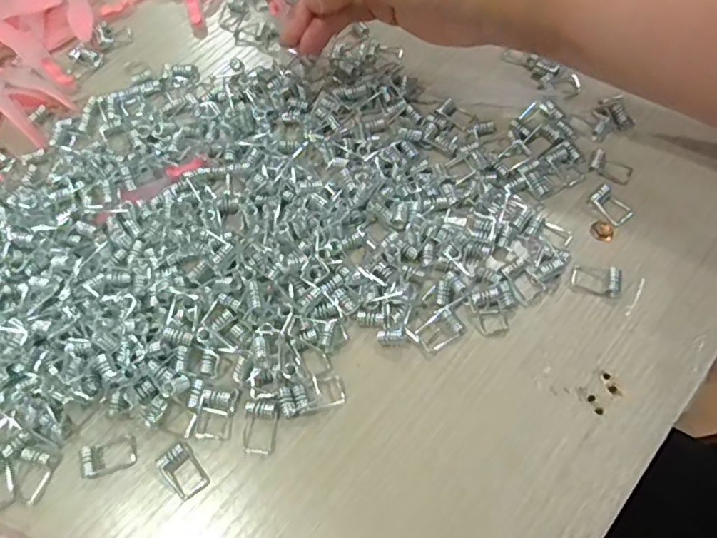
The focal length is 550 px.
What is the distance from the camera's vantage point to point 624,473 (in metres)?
0.238

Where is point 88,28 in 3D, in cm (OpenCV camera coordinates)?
(-17.8, -15.9, 36.3)

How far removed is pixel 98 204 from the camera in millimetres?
305

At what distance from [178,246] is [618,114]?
25.5 cm

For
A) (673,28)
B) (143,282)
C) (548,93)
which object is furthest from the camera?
(548,93)

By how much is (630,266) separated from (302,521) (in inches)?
7.88

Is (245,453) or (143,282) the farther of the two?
(143,282)

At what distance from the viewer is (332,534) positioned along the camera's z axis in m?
0.234

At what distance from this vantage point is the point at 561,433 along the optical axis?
9.70 inches

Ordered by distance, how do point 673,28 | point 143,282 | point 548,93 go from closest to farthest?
point 673,28 < point 143,282 < point 548,93

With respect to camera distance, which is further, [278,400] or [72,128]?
[72,128]

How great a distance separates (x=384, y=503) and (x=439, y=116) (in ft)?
0.690

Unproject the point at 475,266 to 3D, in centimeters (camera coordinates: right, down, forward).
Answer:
(5.9, -0.1, 27.8)

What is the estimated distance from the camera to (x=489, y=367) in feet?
0.854

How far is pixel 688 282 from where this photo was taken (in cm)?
27.5

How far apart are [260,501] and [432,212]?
0.163 meters

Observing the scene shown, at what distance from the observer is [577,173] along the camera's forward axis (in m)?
0.302

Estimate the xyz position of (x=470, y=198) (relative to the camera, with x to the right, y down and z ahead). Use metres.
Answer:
(0.060, -0.038, 0.295)

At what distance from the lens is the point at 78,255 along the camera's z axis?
29.0cm

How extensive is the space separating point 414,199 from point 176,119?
0.153 meters

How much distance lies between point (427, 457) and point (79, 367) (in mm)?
167

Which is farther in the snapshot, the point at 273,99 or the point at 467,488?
the point at 273,99

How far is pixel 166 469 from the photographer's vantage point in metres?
0.244
